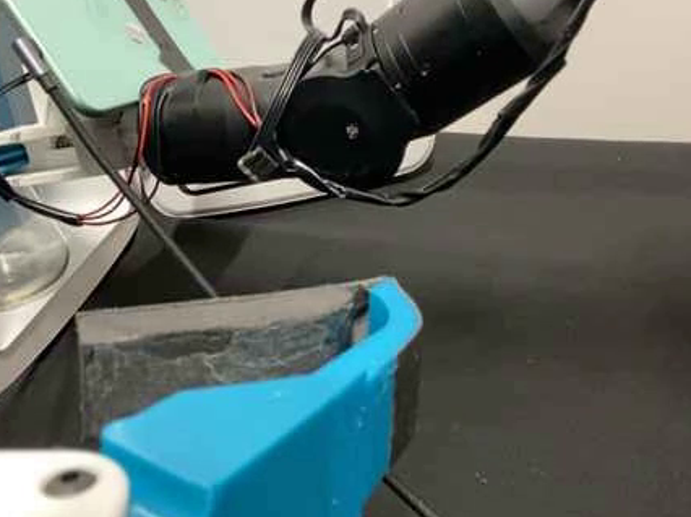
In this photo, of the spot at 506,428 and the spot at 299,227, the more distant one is the spot at 299,227.
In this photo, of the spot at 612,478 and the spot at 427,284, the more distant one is the spot at 427,284.
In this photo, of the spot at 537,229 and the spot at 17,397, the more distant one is the spot at 537,229.
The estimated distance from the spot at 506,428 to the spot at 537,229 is 23 centimeters.
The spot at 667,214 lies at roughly 57 centimeters from the camera.
